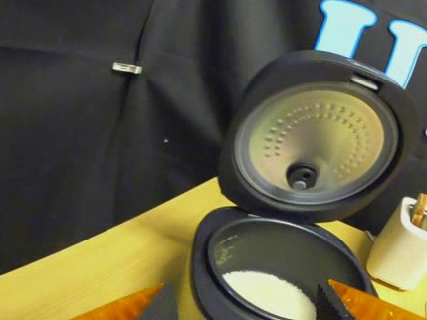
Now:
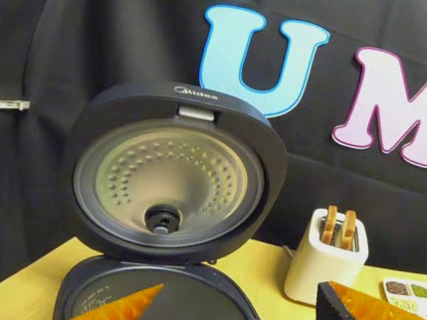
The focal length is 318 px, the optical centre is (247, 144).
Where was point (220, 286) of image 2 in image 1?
[335, 244]
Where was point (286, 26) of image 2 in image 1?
[394, 25]
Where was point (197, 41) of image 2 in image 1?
[311, 29]
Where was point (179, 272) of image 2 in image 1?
[300, 228]
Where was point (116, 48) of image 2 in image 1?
[235, 27]
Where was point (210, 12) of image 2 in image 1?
[325, 4]
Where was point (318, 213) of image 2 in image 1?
[406, 200]
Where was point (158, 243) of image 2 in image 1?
[289, 199]
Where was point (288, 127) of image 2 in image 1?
hidden
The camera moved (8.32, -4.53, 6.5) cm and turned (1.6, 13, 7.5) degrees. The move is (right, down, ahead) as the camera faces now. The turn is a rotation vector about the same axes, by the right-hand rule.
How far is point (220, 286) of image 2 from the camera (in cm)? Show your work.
In image 1: (335, 244)
Lens distortion: too large to triangulate
Estimated depth ≈ 36.6 cm
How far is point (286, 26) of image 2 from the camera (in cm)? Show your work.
In image 1: (394, 25)
Lens distortion: too large to triangulate
Estimated depth ≈ 79.9 cm
